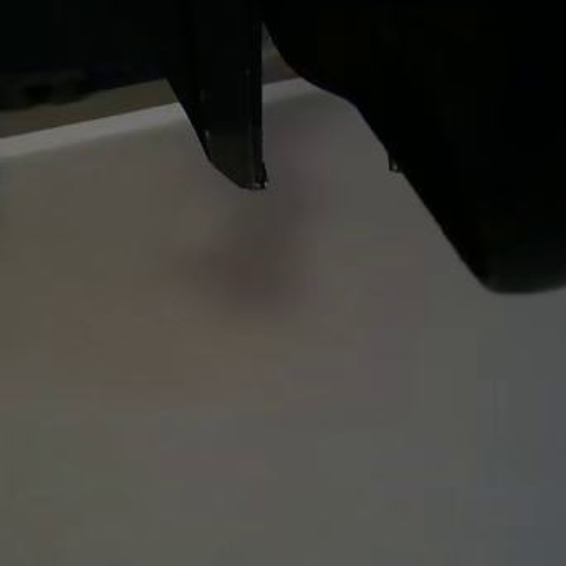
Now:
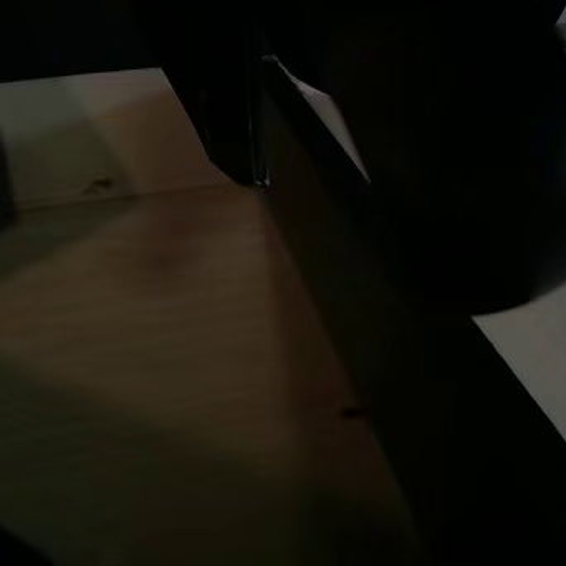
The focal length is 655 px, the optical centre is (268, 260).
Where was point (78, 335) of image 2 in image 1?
out of view
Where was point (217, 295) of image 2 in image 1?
out of view
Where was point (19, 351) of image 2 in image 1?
out of view
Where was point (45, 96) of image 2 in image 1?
out of view
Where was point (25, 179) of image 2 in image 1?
out of view
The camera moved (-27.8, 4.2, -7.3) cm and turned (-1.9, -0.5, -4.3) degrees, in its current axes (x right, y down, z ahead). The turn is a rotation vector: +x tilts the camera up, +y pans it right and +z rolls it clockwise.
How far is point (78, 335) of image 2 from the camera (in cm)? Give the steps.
Match in image 1: out of view, so can't triangulate
Estimated depth ≈ 89.1 cm
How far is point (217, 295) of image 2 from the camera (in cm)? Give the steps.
Match in image 1: out of view, so can't triangulate
Estimated depth ≈ 89.3 cm
